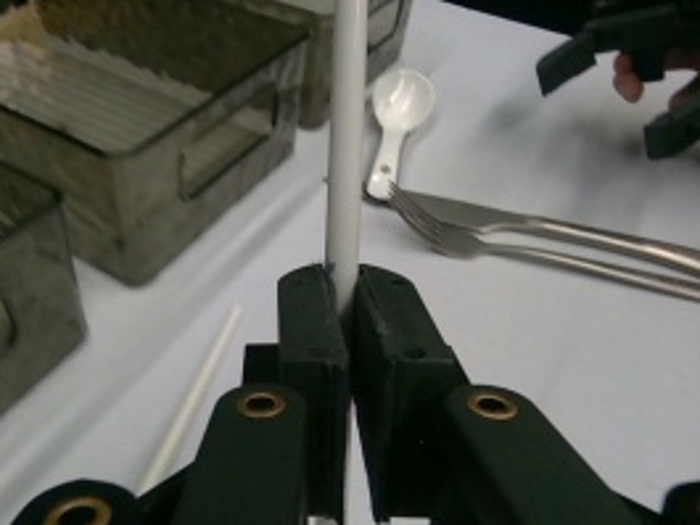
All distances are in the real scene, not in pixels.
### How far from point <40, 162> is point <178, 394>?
About 11.6 centimetres.

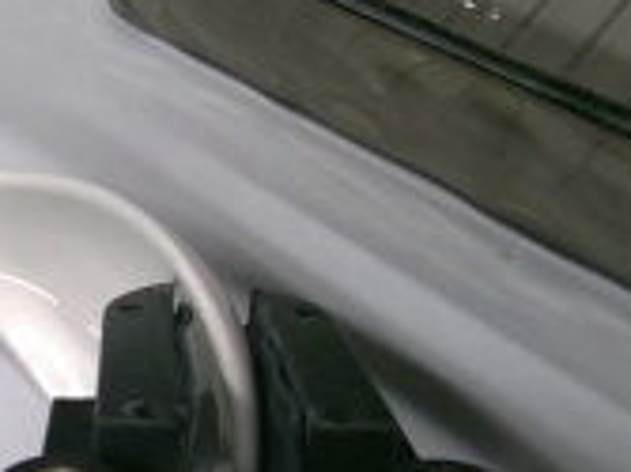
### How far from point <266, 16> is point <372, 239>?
About 3.6 centimetres.

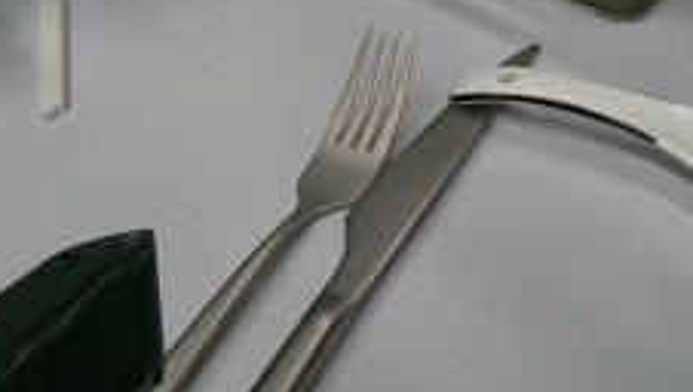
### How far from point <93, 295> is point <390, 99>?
About 15.5 centimetres.

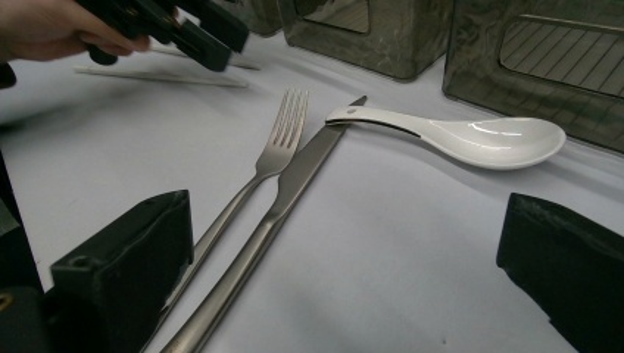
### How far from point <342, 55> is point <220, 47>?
About 10.1 centimetres.

